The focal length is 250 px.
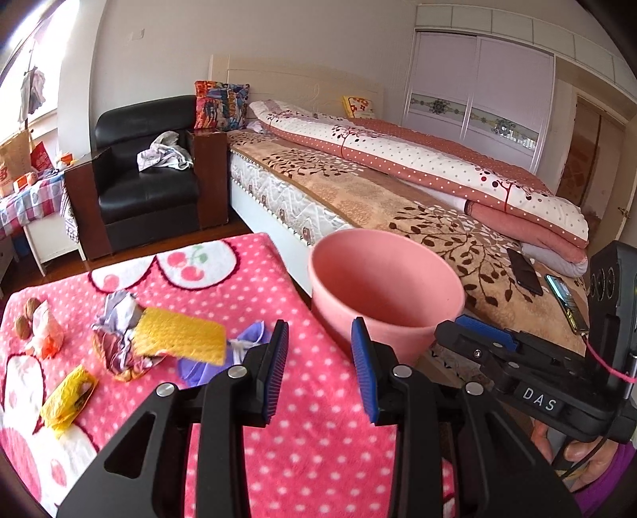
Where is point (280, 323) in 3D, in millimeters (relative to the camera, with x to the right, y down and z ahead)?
(-19, 30, 117)

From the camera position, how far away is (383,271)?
0.44 meters

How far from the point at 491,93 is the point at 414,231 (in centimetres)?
257.4

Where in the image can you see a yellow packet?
[68, 399]

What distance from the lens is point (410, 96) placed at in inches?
93.63

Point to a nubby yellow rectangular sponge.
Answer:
[179,337]

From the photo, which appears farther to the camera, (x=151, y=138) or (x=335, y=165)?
(x=151, y=138)

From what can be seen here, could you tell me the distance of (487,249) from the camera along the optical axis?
0.44m

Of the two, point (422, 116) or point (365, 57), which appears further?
point (422, 116)

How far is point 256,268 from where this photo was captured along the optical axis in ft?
1.08

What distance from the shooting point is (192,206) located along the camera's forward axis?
1151 millimetres

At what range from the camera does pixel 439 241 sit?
453mm

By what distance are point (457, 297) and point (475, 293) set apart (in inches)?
4.06

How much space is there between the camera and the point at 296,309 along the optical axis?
27.6cm

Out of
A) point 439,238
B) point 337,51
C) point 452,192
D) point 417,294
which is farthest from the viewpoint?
point 337,51

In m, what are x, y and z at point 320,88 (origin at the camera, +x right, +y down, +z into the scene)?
(0.006, -1.506, 1.729)

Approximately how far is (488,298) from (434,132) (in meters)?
2.77

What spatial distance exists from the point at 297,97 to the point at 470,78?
6.341ft

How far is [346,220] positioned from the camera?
58.8 cm
